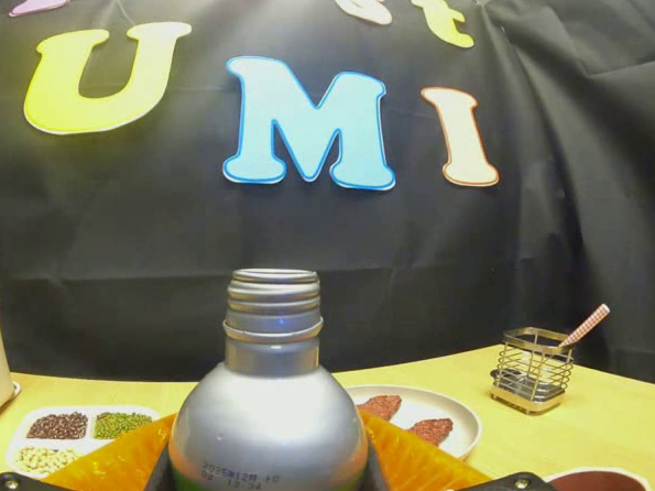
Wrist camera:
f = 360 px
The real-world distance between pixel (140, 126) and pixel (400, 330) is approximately 59.4 centimetres.
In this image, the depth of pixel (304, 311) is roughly 9.8 centimetres.
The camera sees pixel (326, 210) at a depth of 59.2 centimetres.
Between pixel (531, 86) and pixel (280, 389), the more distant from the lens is pixel (531, 86).
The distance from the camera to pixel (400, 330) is 63.0 centimetres.
